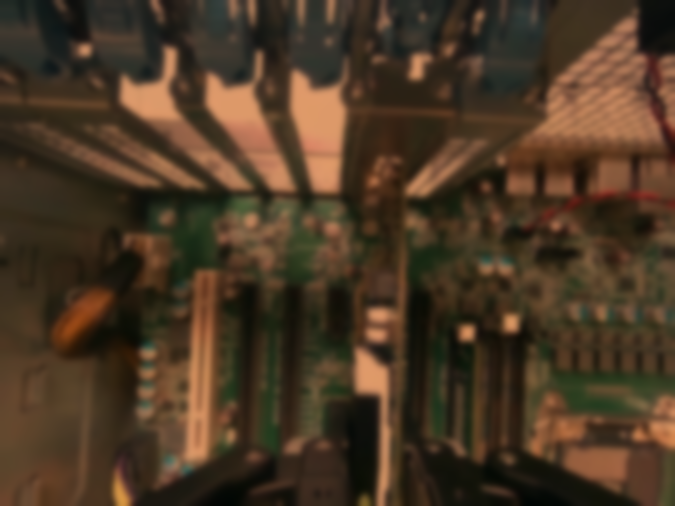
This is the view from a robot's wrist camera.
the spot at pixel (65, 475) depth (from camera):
161 mm
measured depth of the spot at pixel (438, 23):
89 mm
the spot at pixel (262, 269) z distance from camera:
205 mm
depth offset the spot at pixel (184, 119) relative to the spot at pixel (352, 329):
-92 mm
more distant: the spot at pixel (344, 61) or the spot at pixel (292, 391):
The spot at pixel (292, 391)
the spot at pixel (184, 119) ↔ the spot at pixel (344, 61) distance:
48 mm
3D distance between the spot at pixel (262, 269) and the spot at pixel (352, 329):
54 mm
